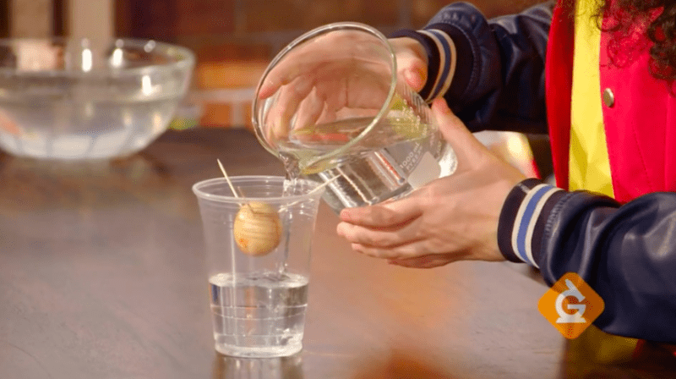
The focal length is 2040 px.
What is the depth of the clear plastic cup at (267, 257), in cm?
150.1
